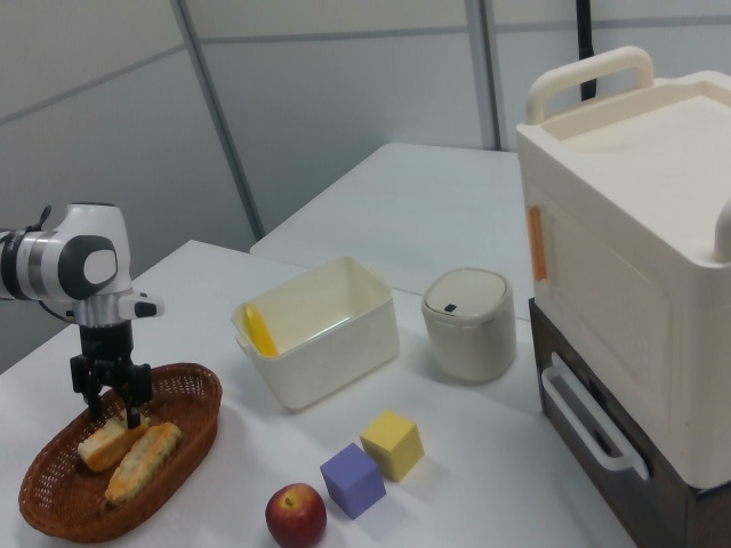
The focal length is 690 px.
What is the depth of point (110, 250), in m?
0.99
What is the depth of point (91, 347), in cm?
105.1
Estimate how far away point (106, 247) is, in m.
0.98
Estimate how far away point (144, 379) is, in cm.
107.4
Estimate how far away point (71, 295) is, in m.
0.94
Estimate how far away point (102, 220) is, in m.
1.01
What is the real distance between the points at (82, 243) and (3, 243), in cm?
10.8
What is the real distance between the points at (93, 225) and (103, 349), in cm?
19.4
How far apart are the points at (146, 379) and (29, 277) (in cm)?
24.1
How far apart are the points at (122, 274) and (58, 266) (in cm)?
13.7
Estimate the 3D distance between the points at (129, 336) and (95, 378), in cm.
8.7
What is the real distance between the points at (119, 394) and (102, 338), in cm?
9.5
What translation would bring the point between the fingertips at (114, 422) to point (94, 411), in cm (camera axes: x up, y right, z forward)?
1.7, -3.6, 0.8
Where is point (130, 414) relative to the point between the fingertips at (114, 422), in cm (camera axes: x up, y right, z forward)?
1.9, 3.6, -3.1
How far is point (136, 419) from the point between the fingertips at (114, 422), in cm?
5.4
